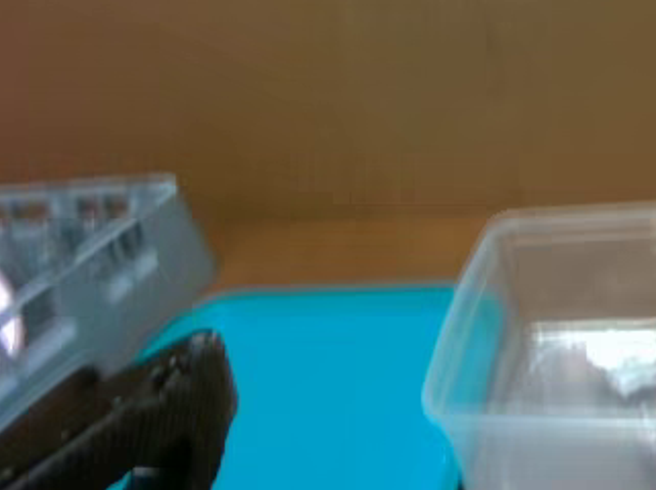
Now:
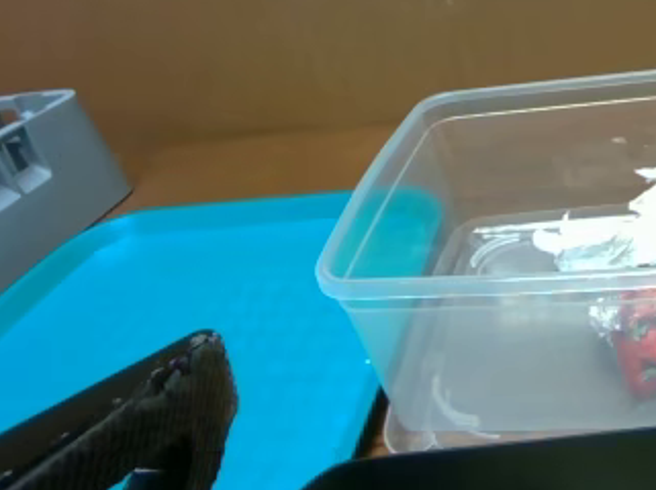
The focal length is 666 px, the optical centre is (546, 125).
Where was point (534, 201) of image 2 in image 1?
[583, 306]
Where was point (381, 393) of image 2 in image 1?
[460, 487]
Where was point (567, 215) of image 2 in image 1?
[613, 327]
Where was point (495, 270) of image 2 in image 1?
[552, 377]
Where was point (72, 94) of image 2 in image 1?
[175, 189]
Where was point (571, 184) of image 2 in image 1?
[615, 291]
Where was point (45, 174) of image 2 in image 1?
[153, 263]
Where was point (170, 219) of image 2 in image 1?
[259, 306]
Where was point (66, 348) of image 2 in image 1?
hidden
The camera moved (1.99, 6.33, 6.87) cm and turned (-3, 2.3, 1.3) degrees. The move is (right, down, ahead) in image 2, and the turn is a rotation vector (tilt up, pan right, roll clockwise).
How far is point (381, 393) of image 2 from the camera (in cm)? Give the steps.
Same point in image 1: (460, 487)
Lens distortion: small
With the camera's turn undone = (460, 487) rotated by (3, -2.3, -1.3) degrees = (443, 447)
Disparity in x = 443 - 381 = 62 px
Pixels from centre = 443 - 546 = -103 px
Depth = (focal length × move right - pixels from centre × move ahead) / disparity = (666 × 1.99 - (-103) × 6.87) / 62 = (1325.34 - (-707.61)) / 62 = 2032.95 / 62 = 32.8 cm
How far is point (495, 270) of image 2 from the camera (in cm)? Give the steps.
Same point in image 1: (552, 377)
Lens distortion: small
With the camera's turn undone = (552, 377) rotated by (3, -2.3, -1.3) degrees = (531, 338)
Disparity in y = 338 - 270 = 68 px
Pixels from centre = 338 - 125 = 213 px
Depth = (focal length × move down - pixels from centre × move ahead) / disparity = (666 × 6.33 - 213 × 6.87) / 68 = (4215.78 - 1463.31) / 68 = 2752.47 / 68 = 40.5 cm
